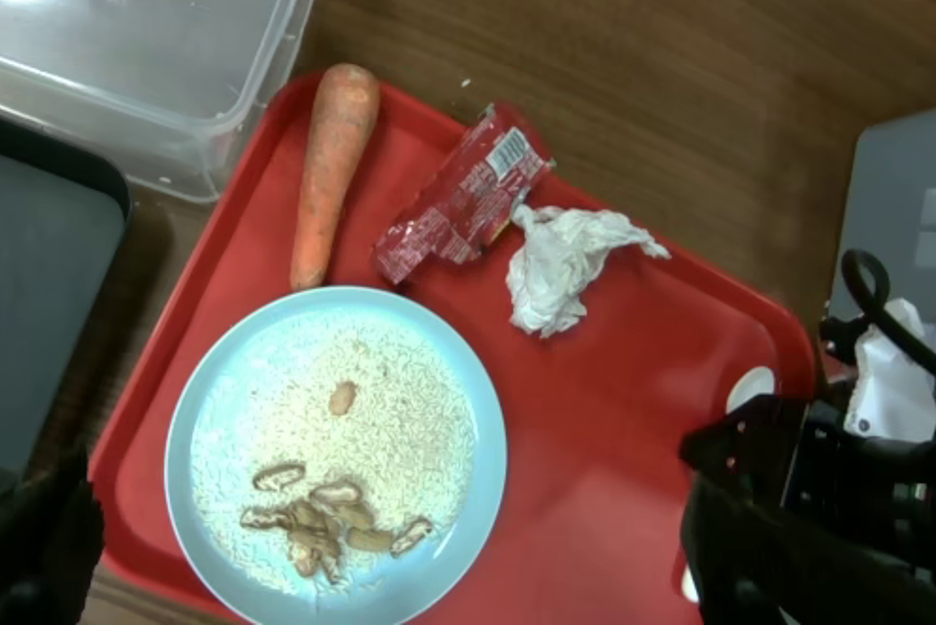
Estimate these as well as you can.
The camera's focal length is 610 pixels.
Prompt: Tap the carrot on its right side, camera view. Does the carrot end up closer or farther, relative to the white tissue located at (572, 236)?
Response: Farther

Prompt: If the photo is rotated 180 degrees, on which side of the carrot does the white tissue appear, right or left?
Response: Left

